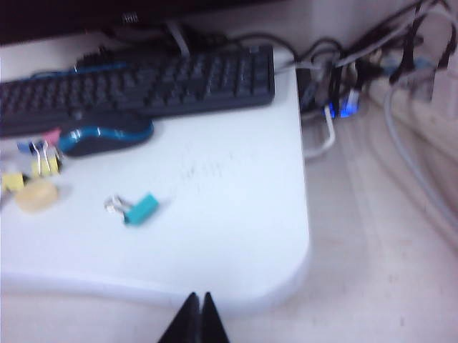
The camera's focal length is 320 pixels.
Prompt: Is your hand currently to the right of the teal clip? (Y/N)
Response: Y

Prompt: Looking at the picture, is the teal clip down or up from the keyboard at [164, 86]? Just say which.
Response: down

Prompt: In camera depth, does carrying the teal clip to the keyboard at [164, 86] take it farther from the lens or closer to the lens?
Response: farther

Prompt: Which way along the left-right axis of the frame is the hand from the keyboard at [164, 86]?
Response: right

